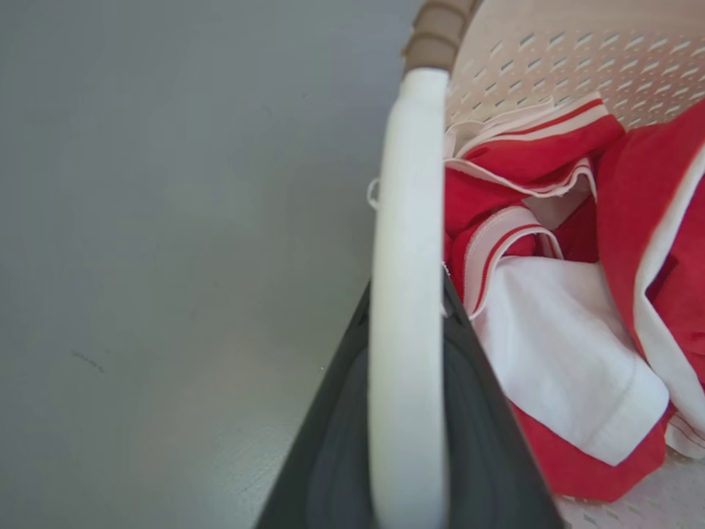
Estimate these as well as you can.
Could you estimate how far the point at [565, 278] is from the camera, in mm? About 151 millimeters.
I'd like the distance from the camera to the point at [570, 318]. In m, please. I'd say 0.148 meters.
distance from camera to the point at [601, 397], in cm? That's 14.1 centimeters.
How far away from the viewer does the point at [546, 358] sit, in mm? 155 millimeters.
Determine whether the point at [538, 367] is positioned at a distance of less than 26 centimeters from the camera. yes
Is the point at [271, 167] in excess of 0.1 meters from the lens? yes
